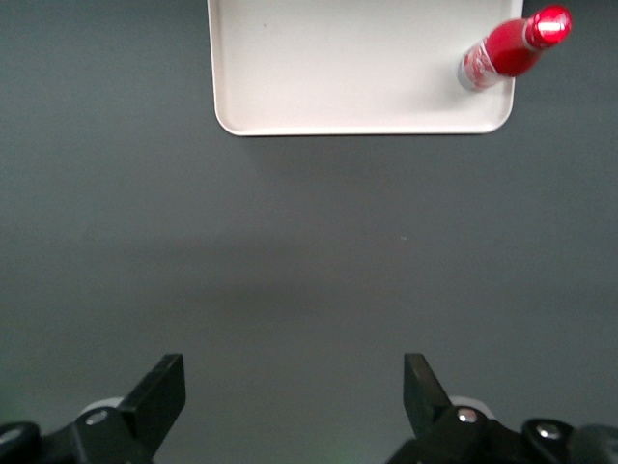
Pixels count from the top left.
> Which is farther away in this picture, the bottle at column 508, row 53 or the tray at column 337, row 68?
The tray.
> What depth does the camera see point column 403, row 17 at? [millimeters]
Approximately 455mm.
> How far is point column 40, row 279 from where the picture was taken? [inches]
Approximately 23in.
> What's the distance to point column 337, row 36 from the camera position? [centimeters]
Approximately 47cm.
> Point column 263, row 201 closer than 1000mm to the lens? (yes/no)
Yes.
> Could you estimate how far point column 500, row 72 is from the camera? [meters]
Approximately 0.37m.
